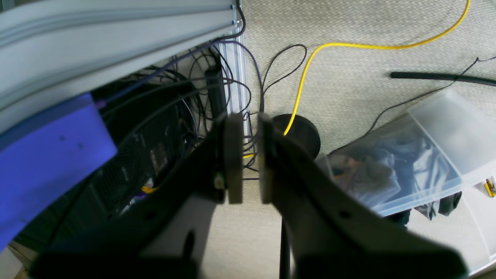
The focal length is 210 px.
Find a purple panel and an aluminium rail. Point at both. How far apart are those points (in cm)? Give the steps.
Purple panel: at (42, 155), depth ≈ 11.2 cm
Aluminium rail: at (116, 42), depth ≈ 17.9 cm
Offset in the image plane ≈ 9.1 cm
Depth offset = 17.9 - 11.2 = 6.7 cm
Distance = sqrt(offset in the image plane^2 + depth offset^2) = sqrt(9.1^2 + 6.7^2) = 11.3 cm
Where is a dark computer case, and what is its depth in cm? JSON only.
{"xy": [131, 163], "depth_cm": 47.5}
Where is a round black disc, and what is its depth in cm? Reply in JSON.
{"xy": [300, 134], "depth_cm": 70.7}
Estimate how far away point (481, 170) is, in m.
0.38
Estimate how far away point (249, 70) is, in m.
0.65
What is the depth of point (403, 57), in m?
0.57
